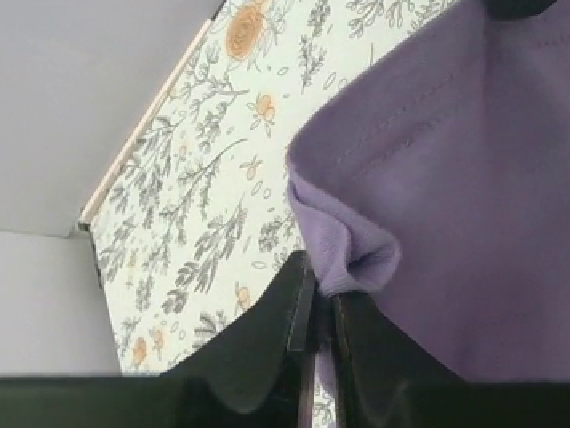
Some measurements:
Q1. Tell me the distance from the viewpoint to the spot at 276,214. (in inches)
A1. 14.1 inches

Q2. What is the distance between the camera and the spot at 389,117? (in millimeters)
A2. 140 millimeters

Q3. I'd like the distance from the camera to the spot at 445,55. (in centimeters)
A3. 13.6 centimeters

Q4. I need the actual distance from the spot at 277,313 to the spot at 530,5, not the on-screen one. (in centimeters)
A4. 8.2 centimeters

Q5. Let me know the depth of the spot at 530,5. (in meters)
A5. 0.125 meters

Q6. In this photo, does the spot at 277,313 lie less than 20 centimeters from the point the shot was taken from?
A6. Yes

